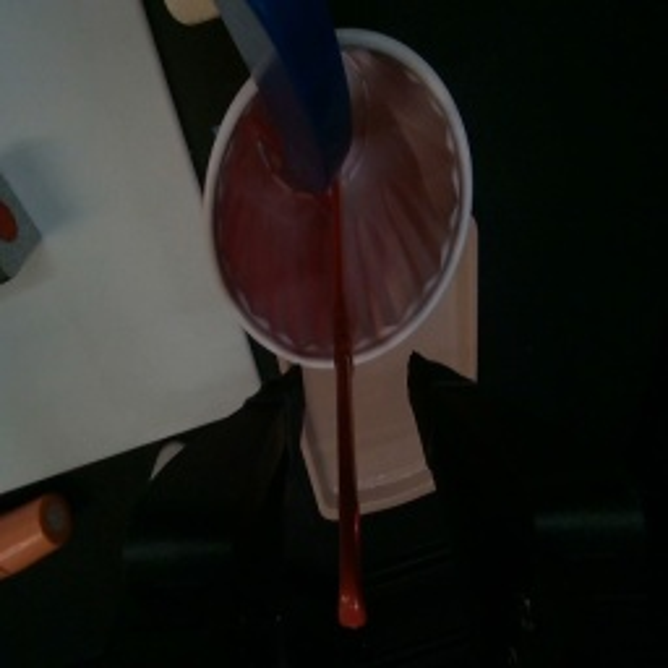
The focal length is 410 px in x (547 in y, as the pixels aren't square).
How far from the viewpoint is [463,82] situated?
22.6 cm

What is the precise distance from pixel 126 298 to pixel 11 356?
0.259 feet

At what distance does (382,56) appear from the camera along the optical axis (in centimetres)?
13.3

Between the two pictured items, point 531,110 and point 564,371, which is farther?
point 564,371

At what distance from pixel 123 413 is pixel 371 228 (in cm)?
20.8

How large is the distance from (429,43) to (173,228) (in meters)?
0.160

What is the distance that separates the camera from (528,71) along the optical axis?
0.230m

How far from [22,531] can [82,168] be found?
214 mm

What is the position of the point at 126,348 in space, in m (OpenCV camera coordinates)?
(-0.137, 0.007, 0.264)

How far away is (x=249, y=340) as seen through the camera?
0.281 metres

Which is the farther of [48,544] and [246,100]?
[48,544]

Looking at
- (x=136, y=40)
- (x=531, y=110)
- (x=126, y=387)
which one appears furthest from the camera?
(x=126, y=387)

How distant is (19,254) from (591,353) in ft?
1.349

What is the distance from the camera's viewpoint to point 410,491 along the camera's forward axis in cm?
38.7

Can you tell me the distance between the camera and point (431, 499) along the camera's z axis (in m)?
0.406

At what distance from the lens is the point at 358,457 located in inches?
14.08

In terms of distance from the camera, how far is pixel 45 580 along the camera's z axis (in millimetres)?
365

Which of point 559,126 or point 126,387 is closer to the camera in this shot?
point 559,126

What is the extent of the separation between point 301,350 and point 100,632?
40.4cm

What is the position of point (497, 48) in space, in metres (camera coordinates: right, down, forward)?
(0.088, -0.117, 0.221)

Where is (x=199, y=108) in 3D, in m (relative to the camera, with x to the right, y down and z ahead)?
(-0.071, -0.088, 0.210)

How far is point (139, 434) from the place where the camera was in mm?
300

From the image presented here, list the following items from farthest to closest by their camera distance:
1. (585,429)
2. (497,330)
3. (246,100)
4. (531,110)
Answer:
(585,429) → (497,330) → (531,110) → (246,100)
